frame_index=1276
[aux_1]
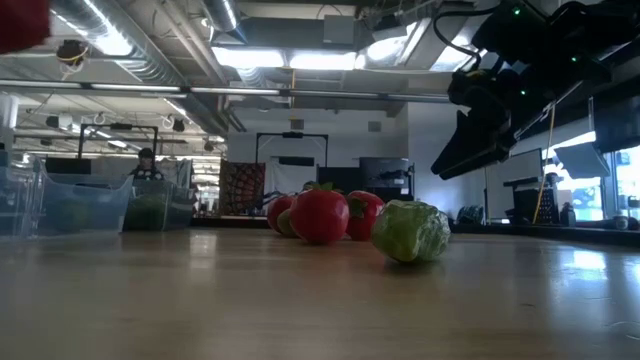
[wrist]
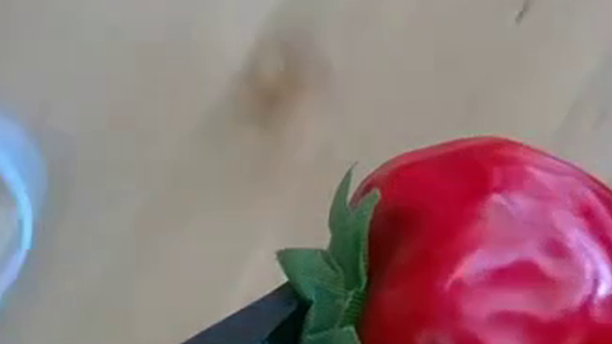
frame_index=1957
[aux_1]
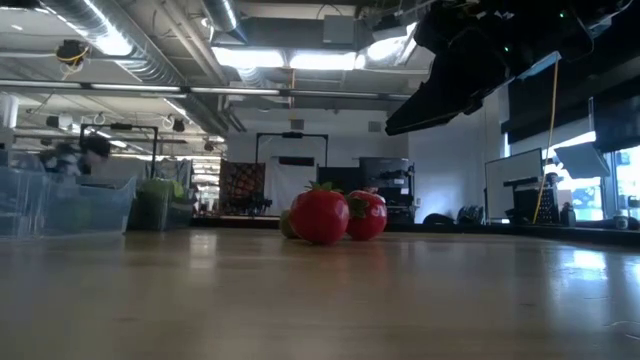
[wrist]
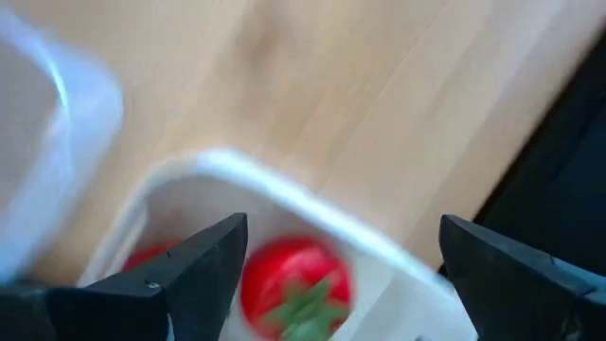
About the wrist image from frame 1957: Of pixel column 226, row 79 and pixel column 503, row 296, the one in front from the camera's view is pixel column 503, row 296.
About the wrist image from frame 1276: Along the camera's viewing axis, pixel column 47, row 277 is 25.1 cm out.
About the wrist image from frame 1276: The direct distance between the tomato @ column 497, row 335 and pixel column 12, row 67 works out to 21.6 cm.
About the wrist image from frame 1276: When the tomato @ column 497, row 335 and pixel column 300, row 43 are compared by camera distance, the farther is pixel column 300, row 43.
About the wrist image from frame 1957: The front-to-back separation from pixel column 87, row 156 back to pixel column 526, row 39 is 3.6 cm.
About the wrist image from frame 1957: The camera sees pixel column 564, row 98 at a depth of 24.2 cm.
